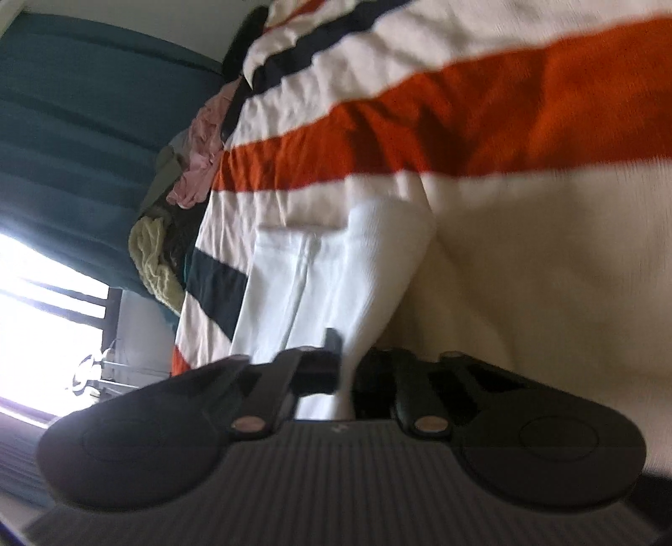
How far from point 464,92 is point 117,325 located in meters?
1.941

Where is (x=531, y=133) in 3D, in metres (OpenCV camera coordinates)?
(0.087, -0.061, 0.118)

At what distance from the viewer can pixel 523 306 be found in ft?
0.367

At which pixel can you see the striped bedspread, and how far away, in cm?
[462, 126], 15.0 cm

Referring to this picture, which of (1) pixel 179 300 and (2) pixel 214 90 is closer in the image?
(1) pixel 179 300

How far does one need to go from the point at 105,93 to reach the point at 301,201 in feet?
5.810

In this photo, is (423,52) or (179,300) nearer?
(423,52)

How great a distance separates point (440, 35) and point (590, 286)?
7.56 inches

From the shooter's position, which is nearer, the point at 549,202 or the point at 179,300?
the point at 549,202

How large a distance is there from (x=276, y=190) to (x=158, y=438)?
12.74 inches

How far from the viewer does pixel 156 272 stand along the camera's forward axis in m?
1.157

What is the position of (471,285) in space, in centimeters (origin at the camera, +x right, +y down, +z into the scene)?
(5.7, 1.0, 13.3)

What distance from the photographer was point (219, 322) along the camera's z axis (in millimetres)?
396

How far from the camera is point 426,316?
141mm

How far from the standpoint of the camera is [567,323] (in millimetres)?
93

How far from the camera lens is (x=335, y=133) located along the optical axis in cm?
25.3

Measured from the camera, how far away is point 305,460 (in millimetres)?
47

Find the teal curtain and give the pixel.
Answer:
(76, 139)

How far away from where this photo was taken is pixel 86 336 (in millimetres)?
1371
